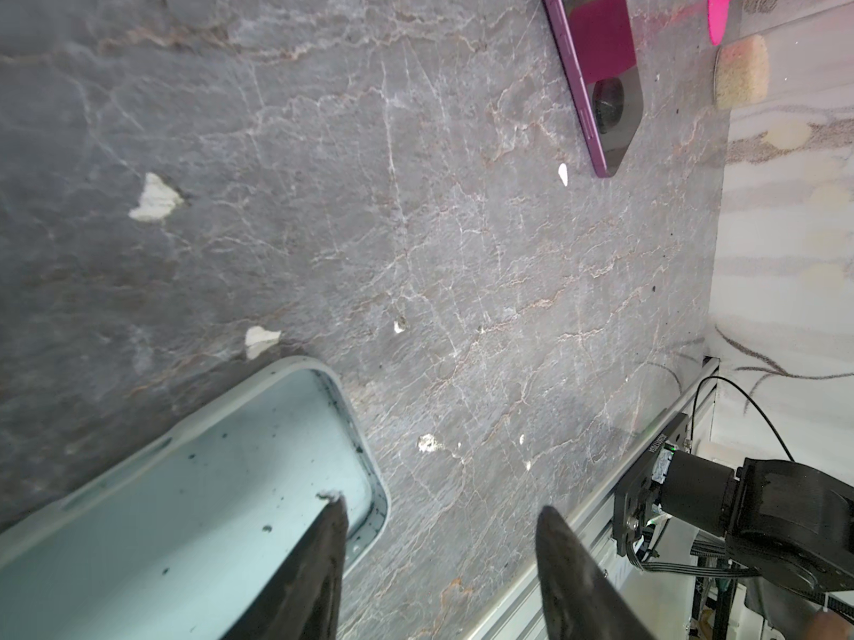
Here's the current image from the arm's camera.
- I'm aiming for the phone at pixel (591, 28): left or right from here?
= right
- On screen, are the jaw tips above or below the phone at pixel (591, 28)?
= below
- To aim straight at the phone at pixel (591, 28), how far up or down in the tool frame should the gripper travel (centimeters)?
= 13.1 up
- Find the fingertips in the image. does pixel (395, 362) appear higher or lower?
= higher
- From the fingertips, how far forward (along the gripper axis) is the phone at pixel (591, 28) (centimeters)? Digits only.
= 17.3
